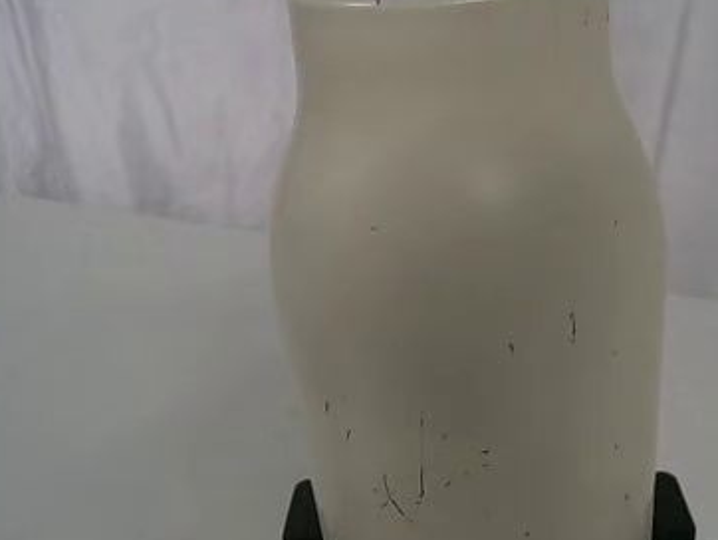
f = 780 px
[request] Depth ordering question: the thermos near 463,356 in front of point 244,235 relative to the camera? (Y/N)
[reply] Y
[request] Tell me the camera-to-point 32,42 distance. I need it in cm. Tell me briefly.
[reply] 67.9 centimeters, roughly.
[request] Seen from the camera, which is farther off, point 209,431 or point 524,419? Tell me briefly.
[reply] Farther: point 209,431
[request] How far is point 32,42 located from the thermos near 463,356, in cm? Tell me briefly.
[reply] They're about 66.3 centimeters apart.
